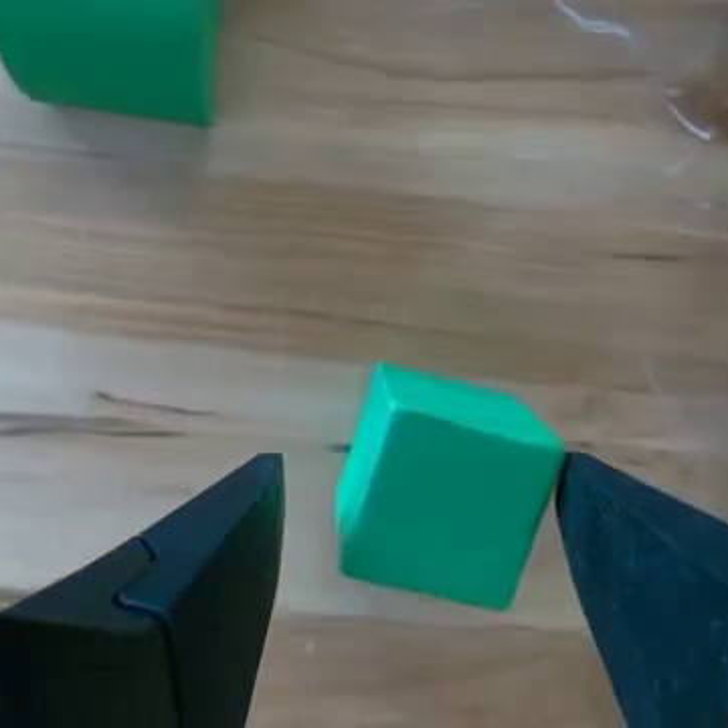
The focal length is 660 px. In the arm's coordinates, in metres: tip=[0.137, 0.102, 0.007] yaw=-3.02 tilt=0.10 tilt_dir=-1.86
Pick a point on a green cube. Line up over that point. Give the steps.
Green cube: at (456, 451)
Going straight down, the gripper lands at: (431, 476)
Offset right in the picture ≈ 0.002 m
Offset up in the picture ≈ 0.008 m
Picture right, in the arm's axes = (cos(yaw), sin(yaw)) = (cos(-3.02), sin(-3.02)) = (-0.993, -0.121)
Picture up, in the arm's axes = (-sin(yaw), cos(yaw)) = (0.121, -0.993)
Move = offset right · picture right + offset up · picture up = 0.002 · (-0.993, -0.121) + 0.008 · (0.121, -0.993) = (-0.001, -0.008) m
New position = tip + move = (0.137, 0.102) + (-0.001, -0.008) = (0.136, 0.094) m
Distance to move = √((-0.001)² + (-0.008)²) = 0.008 m
Lined up before the move (within 0.02 m)? 0.008 < 0.02, so yes
